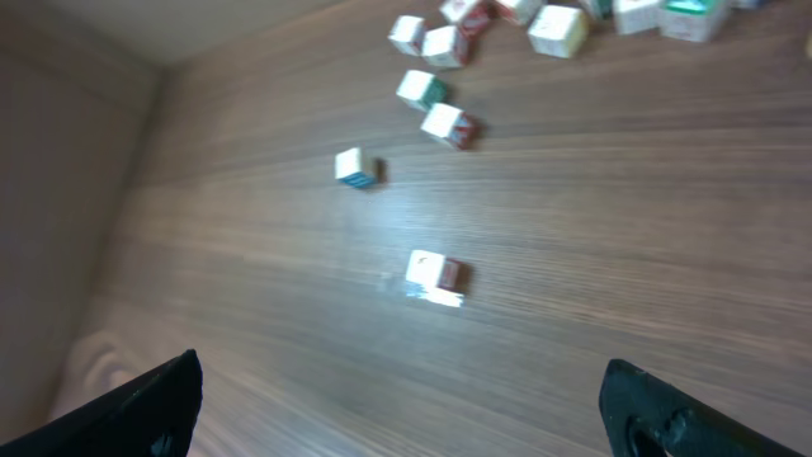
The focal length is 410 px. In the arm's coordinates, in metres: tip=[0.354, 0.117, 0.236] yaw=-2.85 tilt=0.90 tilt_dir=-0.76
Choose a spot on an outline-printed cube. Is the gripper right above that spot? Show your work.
Outline-printed cube: at (421, 90)
Where the gripper would land: (585, 368)
Gap right in the image ~ -0.116 m
Gap up in the image ~ 0.263 m
Image right, in the arm's axes = (cos(yaw), sin(yaw)) = (cos(-2.85), sin(-2.85)) = (-0.958, -0.287)
Image up, in the arm's axes = (-sin(yaw), cos(yaw)) = (0.287, -0.958)
Move = gap right * image right + gap up * image up = -0.116 * (-0.958, -0.287) + 0.263 * (0.287, -0.958) = (0.187, -0.219) m
Goal = tip + move = (0.354, 0.117) + (0.187, -0.219) = (0.541, -0.102) m
Length of the move = sqrt(0.187**2 + (-0.219)**2) = 0.288 m
Lined up (within 0.02 m)? 0.288 >= 0.02, so no
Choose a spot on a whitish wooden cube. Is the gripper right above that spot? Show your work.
Whitish wooden cube: at (560, 29)
Where the gripper would land: (585, 368)
Gap right in the image ~ 0.018 m, after correcting for the viewing angle (in raw pixels, the point is left of the landing spot)
Gap up in the image ~ 0.270 m
Image right, in the arm's axes = (cos(yaw), sin(yaw)) = (cos(-2.85), sin(-2.85)) = (-0.958, -0.287)
Image up, in the arm's axes = (-sin(yaw), cos(yaw)) = (0.287, -0.958)
Move = gap right * image right + gap up * image up = 0.018 * (-0.958, -0.287) + 0.270 * (0.287, -0.958) = (0.060, -0.264) m
Goal = tip + move = (0.354, 0.117) + (0.060, -0.264) = (0.414, -0.147) m
Length of the move = sqrt(0.060**2 + (-0.264)**2) = 0.271 m
Lined up (within 0.02 m)? 0.271 >= 0.02, so no
